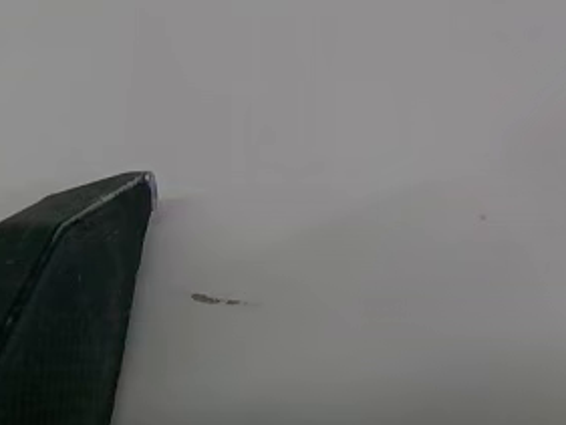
point [305, 307] depth value:
4.3 inches
point [323, 317] depth value:
4.3 inches
point [381, 319] depth value:
4.3 inches
point [160, 301] depth value:
4.2 inches
point [373, 335] depth value:
4.2 inches
point [355, 293] depth value:
4.4 inches
